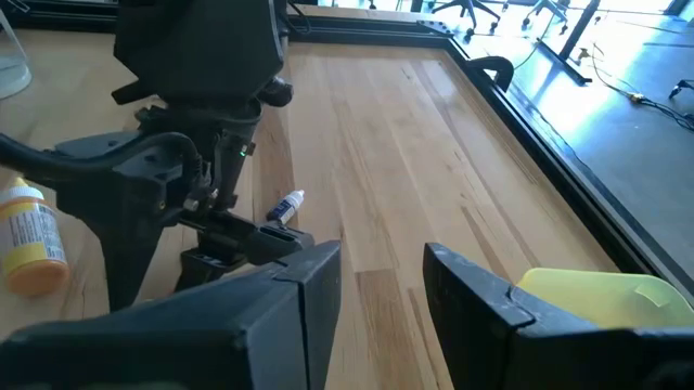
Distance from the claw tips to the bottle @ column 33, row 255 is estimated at 285 millimetres.
